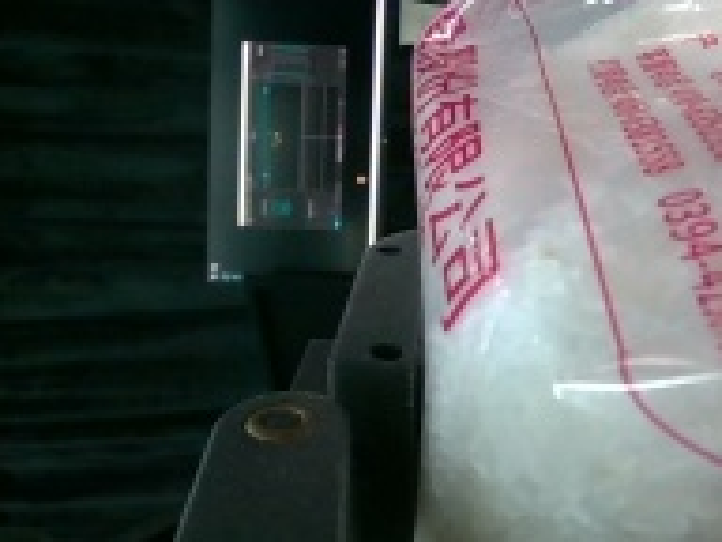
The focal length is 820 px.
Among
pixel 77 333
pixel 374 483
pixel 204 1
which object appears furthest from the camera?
pixel 77 333

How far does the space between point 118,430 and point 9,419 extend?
0.821ft

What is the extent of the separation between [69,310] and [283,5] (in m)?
0.88

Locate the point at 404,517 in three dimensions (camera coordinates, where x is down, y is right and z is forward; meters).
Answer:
(0.025, 0.005, 0.084)

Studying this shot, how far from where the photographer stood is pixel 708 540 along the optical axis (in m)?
0.06

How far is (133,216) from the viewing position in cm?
193.5

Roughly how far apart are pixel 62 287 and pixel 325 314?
660 millimetres

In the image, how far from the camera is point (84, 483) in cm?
205.5

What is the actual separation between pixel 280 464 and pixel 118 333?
1990mm

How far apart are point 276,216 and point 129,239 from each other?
47.0cm

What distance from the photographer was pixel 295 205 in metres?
1.62

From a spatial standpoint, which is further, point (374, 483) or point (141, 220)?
point (141, 220)

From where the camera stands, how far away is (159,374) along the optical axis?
199.1 cm

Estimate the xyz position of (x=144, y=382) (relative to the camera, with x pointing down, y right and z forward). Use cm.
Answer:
(26.2, -49.5, 199.8)

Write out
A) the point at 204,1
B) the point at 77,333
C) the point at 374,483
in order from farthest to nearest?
the point at 77,333 → the point at 204,1 → the point at 374,483

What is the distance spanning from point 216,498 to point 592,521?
3.1 centimetres

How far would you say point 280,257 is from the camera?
5.408 feet

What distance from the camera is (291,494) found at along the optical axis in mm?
68

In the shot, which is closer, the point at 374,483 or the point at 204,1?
the point at 374,483

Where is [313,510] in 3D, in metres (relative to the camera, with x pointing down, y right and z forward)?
(0.019, -0.004, 0.066)

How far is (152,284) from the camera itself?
6.419ft

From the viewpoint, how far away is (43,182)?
6.361 ft
